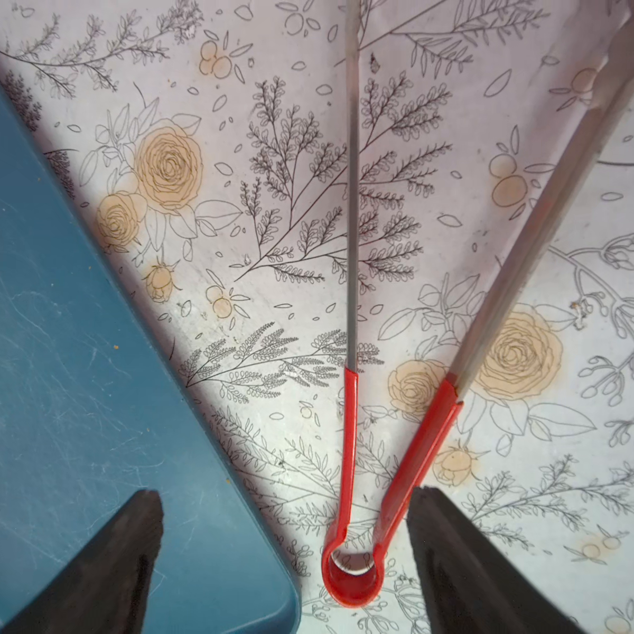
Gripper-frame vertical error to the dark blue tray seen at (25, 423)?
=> 0.077 meters down
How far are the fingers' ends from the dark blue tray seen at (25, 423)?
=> 0.220 meters
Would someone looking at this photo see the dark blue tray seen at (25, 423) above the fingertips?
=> yes
